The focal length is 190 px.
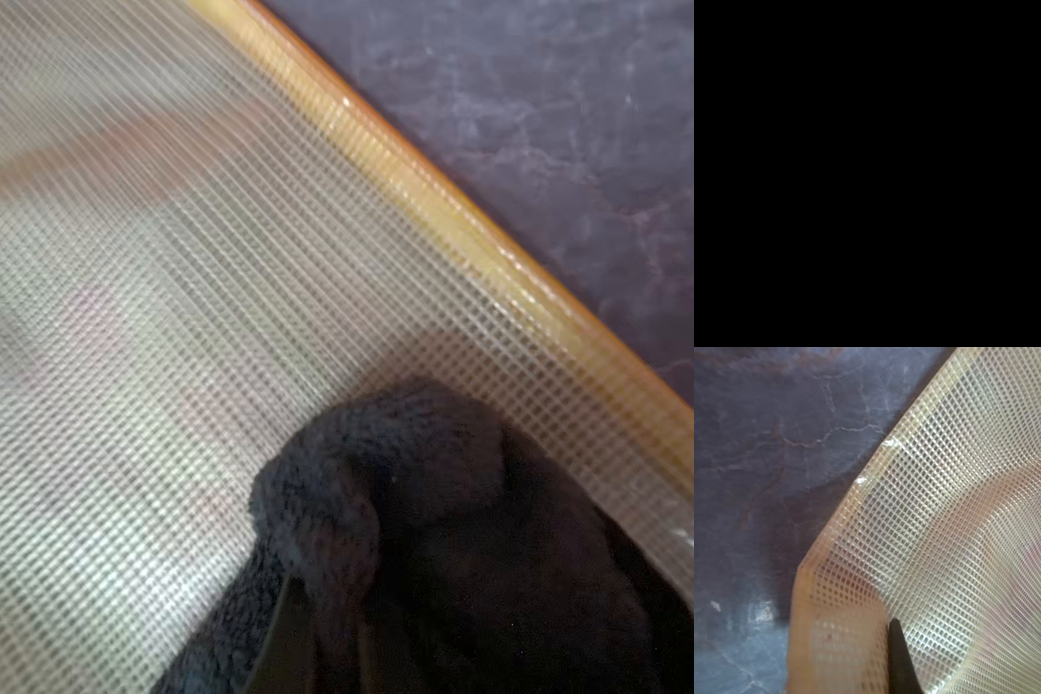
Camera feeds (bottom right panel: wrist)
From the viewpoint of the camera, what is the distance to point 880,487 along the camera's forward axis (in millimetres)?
95

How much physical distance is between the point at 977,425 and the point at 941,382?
0.089ft

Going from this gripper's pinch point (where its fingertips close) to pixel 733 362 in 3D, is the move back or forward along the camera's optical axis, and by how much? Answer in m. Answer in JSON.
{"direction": "back", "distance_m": 0.019}

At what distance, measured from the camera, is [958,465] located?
0.10 meters

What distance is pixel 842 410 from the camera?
8.6cm

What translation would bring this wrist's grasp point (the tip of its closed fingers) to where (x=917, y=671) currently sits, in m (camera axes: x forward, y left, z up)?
(0.024, -0.020, -0.038)

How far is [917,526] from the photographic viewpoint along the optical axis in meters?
0.10

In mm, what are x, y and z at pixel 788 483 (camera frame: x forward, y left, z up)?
(88, 33, 15)

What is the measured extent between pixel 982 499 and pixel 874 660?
0.09 m

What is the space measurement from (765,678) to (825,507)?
3.36 inches

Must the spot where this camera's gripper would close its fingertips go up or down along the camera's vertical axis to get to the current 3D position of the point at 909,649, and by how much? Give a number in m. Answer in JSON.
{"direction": "down", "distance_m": 0.023}

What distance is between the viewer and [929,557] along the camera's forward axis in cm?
10.6

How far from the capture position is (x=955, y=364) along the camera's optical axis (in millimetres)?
87

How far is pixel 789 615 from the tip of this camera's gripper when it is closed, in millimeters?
49

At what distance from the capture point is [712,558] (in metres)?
0.09

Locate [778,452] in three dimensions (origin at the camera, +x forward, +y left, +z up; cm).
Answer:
(8.5, 3.6, 2.7)

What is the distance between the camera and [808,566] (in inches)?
3.75

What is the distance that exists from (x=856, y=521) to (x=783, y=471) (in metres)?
0.04

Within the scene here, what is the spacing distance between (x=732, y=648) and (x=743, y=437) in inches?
3.44

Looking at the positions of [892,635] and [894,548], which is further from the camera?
[894,548]

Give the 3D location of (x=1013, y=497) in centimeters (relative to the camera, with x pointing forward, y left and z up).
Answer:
(10.4, -8.5, 1.3)

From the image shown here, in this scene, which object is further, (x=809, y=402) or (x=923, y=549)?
(x=923, y=549)

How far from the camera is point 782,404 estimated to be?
82mm

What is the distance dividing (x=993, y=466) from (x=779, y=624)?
0.439ft

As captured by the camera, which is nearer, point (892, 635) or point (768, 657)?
point (892, 635)
